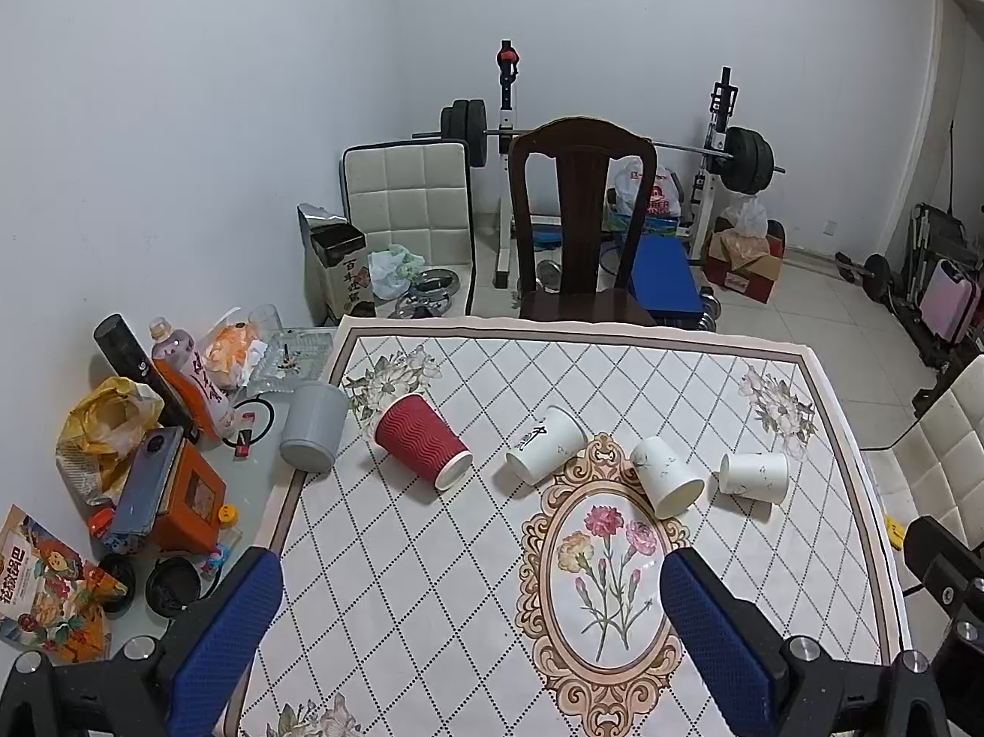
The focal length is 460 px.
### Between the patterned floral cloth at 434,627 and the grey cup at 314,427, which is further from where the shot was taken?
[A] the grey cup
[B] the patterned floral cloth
A

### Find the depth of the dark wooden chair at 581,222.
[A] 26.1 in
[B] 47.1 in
B

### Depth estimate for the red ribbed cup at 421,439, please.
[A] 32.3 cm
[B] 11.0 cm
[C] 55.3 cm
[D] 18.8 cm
C

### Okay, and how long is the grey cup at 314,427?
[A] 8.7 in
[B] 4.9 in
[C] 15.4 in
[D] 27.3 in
B

